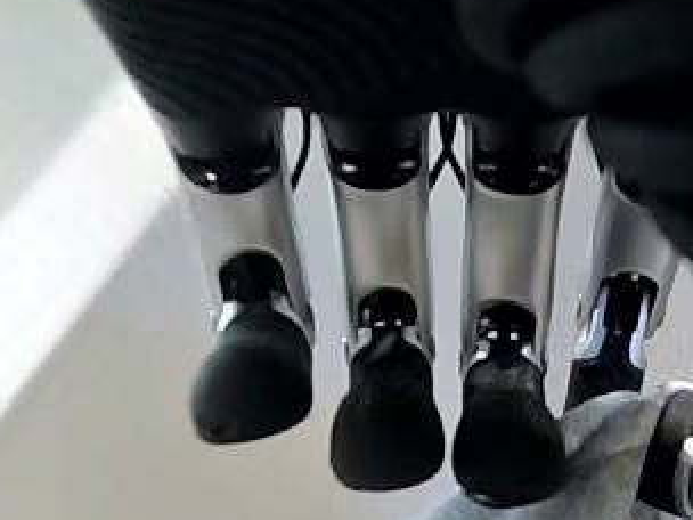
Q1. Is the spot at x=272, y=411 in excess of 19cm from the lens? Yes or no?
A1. No

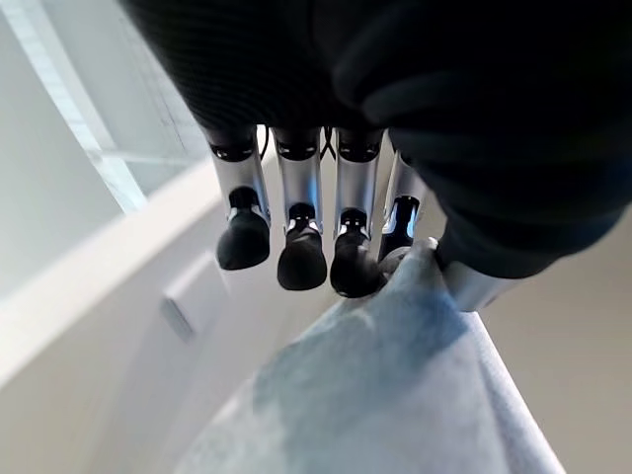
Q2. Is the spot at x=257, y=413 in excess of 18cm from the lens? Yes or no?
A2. No

